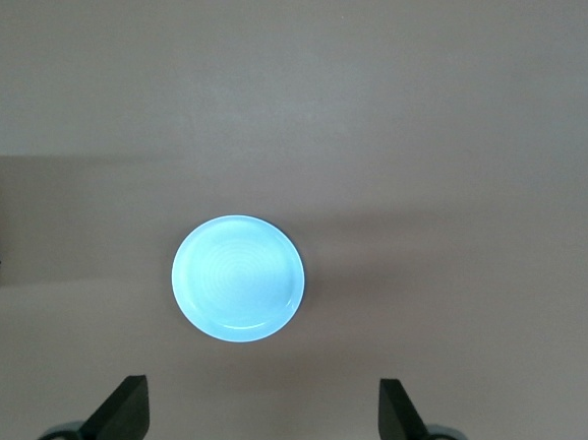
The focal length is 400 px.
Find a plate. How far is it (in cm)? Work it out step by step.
Position in the image: (237, 271)
Edge pixels: (172, 278), (303, 278)
Size in the image = 303 − 172 = 131 px
Real size ≈ 18.5 cm
Distance = focal length × real size ÷ size in the image = 400 × 18.5 ÷ 131 = 56.5 cm
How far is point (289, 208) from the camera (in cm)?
54.7
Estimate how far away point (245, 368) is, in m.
0.598
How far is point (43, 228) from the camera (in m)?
0.553
